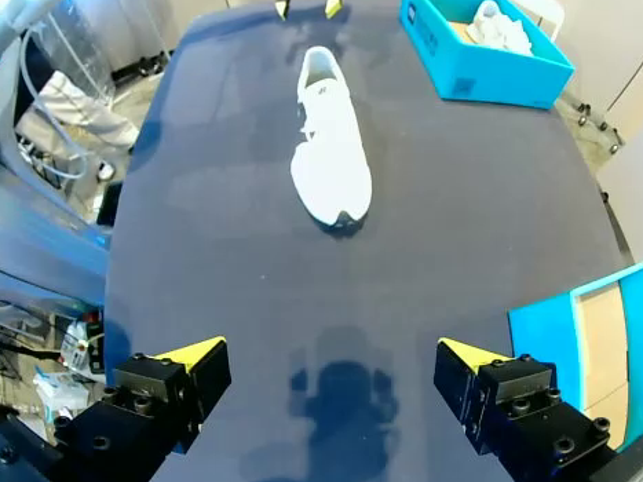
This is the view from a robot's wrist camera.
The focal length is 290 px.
Prompt: the depth at the desk near (219, 216)? A rough figure will do.
Response: 432 mm

Prompt: The desk near (219, 216) to the surface at (232, 464), how far? A rough figure will do.
Response: 375 mm

Prompt: Is the surface at (232, 464) in excess of 200 mm from the lens? Return a boolean.
Response: true

Prompt: Less than 300 mm from the camera: is that where the surface at (229, 251) is? Return a boolean.
Response: false

Prompt: Tell me the distance from the viewpoint to the surface at (131, 232). A rough figure will do.
Response: 436 mm

Prompt: Let me know the depth of the surface at (456, 298). A rough figure will do.
Response: 363 mm

Prompt: Please verify whether the lens is less than 210 mm from the surface at (339, 97). Return a boolean.
Response: false

